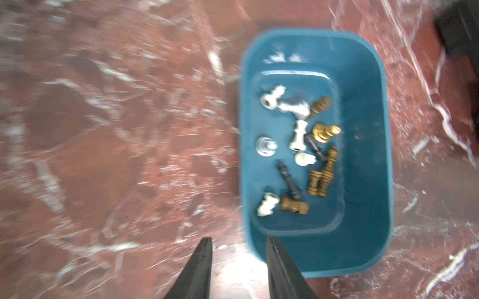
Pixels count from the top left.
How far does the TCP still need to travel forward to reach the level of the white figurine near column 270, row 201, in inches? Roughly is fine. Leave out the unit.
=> 4
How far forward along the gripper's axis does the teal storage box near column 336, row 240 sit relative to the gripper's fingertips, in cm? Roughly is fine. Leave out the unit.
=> 8
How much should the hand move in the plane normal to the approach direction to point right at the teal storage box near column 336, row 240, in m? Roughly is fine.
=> 0.13 right, 0.11 down
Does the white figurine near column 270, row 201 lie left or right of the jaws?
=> right
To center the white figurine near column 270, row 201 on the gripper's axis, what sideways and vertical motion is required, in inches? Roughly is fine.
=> 2 right, 3 down
